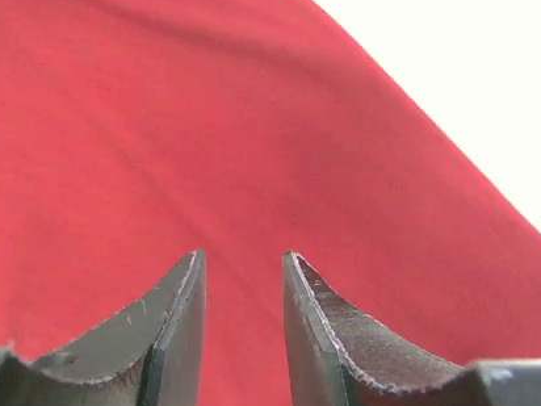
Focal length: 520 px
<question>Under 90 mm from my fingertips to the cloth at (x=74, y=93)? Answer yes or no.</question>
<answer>No</answer>
